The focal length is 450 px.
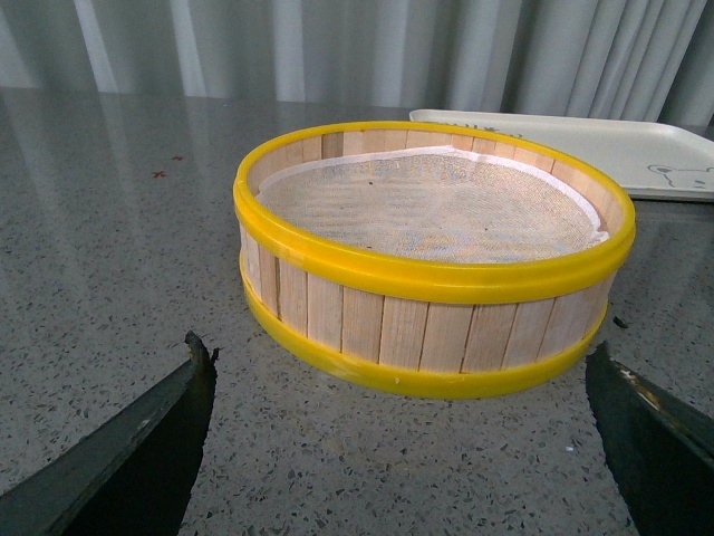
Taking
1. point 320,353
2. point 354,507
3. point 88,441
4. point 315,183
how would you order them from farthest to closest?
point 315,183
point 320,353
point 354,507
point 88,441

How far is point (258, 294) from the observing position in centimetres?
22.7

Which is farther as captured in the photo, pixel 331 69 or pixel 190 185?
pixel 331 69

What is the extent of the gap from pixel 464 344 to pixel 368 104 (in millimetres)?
626

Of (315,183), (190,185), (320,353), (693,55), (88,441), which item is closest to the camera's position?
(88,441)

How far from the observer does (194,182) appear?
1.304ft

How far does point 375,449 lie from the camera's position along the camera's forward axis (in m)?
0.175

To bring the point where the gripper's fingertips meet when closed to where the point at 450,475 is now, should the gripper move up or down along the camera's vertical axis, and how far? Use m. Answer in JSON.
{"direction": "down", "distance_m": 0.054}

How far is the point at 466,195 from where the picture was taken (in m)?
0.325

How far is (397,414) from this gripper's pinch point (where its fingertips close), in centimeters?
9.7

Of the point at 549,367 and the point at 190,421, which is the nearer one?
the point at 190,421

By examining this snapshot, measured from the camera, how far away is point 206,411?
0.310ft

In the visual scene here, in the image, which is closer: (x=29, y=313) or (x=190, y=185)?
(x=29, y=313)

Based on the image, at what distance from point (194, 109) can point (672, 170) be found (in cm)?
61.8

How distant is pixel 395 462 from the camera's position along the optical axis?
170mm

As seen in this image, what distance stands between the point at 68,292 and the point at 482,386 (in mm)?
230

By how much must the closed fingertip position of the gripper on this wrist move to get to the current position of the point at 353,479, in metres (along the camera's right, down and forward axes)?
(-0.010, 0.054, 0.062)

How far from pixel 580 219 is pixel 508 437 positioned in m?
0.153

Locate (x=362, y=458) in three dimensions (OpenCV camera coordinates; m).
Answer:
(0.002, 0.071, 0.172)

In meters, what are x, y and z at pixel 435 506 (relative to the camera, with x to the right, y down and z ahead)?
(0.028, 0.082, 0.156)

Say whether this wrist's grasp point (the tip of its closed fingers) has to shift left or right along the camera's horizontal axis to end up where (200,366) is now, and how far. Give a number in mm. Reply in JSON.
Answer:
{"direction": "left", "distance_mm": 41}

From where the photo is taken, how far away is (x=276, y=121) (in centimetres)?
60.9

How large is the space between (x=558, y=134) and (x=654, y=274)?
377mm

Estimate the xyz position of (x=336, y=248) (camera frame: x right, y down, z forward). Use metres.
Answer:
(-0.008, -0.010, 0.175)

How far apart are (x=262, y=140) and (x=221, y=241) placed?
0.832 ft

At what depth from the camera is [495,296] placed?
16.9 cm

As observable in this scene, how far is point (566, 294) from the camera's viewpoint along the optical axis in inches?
7.13
